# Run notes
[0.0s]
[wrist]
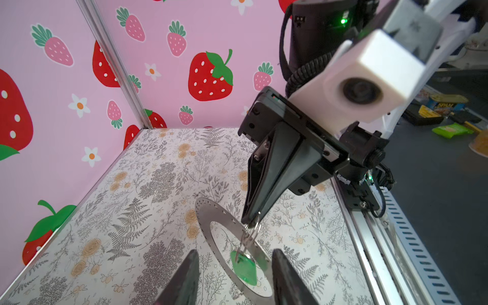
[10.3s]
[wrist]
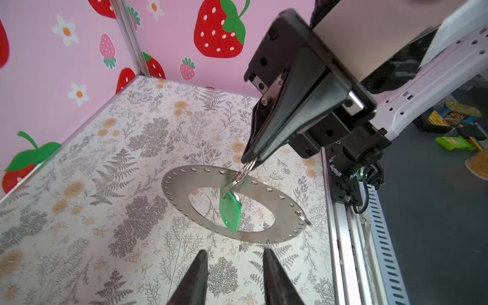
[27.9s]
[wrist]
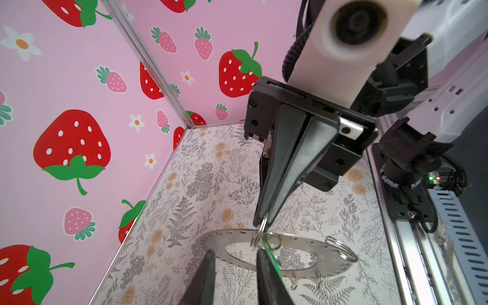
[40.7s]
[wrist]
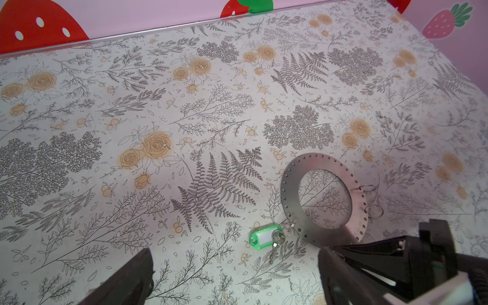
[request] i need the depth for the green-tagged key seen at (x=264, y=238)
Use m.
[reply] 0.233
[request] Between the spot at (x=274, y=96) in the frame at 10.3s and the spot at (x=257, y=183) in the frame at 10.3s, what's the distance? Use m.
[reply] 0.073
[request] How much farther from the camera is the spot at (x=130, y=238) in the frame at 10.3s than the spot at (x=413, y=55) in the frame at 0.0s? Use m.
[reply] 0.269
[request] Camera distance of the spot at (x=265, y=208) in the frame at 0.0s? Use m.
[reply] 0.126
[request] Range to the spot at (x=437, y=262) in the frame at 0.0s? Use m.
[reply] 0.327
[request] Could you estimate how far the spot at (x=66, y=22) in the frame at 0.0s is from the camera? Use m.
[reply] 0.489
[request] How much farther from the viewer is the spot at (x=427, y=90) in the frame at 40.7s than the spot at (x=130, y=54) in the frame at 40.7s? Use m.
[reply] 0.064
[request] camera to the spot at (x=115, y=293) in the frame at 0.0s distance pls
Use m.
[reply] 0.335
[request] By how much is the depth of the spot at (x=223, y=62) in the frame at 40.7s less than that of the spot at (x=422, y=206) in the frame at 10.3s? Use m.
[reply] 0.083
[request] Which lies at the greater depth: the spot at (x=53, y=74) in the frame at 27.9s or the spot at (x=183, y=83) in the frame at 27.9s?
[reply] spot at (x=183, y=83) in the frame at 27.9s
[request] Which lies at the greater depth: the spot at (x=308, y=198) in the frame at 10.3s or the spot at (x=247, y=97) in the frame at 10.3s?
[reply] spot at (x=247, y=97) in the frame at 10.3s
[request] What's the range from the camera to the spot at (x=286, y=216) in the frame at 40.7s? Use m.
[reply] 0.250
